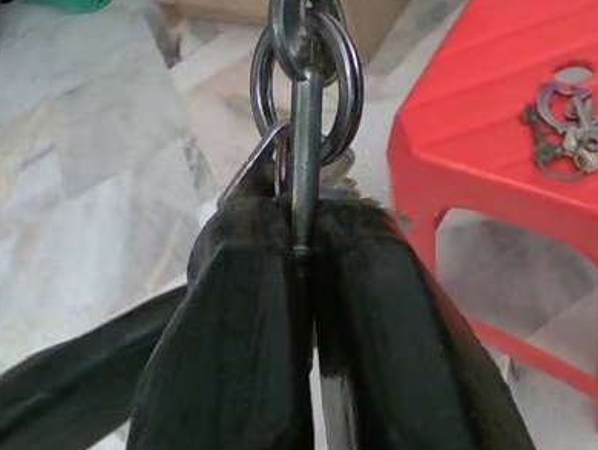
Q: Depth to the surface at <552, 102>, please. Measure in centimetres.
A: 55.7 centimetres
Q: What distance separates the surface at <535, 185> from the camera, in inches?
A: 20.3 inches
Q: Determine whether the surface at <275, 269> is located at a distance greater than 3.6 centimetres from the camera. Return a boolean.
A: true
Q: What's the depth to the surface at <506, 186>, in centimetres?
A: 53.2 centimetres
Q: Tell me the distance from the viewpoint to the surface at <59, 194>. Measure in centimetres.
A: 133.8 centimetres
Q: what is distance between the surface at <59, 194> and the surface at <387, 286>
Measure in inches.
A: 54.4 inches
